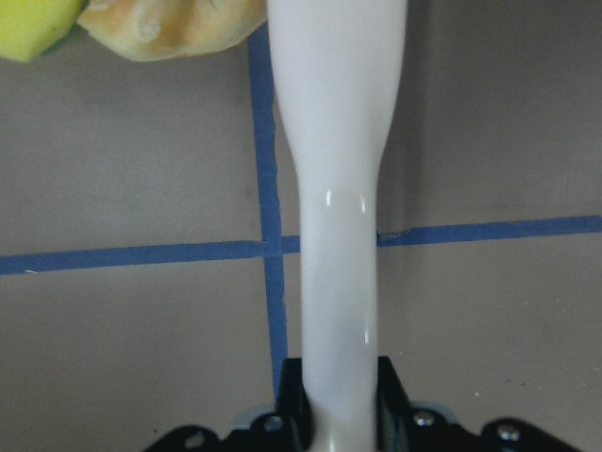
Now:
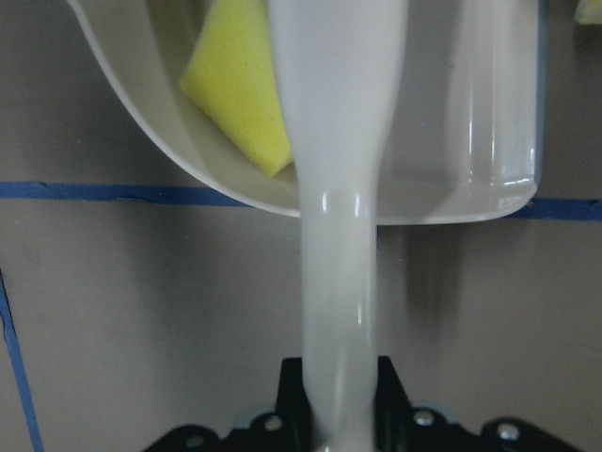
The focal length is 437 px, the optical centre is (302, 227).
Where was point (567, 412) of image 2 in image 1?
[56, 424]
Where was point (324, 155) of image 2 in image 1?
moved
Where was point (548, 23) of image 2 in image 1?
out of view
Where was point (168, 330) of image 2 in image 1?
out of view
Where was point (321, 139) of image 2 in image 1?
moved
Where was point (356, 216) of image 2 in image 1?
moved
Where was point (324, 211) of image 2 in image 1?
moved
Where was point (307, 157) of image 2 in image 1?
moved
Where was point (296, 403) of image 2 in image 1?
on the gripper
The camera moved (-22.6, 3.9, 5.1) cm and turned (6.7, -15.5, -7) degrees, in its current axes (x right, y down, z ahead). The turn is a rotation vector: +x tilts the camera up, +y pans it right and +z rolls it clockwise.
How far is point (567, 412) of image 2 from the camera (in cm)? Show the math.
Same point in image 1: (56, 424)
Lens distortion: small
Without the rotation = (56, 424) rotated by (-6.7, 15.5, 7) degrees = (162, 439)
Parallax in x = 162 − 567 = -405 px
Pixels from centre = 162 − 302 = -140 px
Depth = (focal length × move right − pixels from centre × move ahead) ÷ parallax = (437 × (-22.6) − (-140) × 5.1) ÷ (-405) = (-9876.2 − (-714)) ÷ (-405) = -9162.2 ÷ (-405) = 22.6 cm
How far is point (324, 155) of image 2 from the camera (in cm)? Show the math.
Same point in image 1: it moved, so can't triangulate
Estimated depth ≈ 12.2 cm
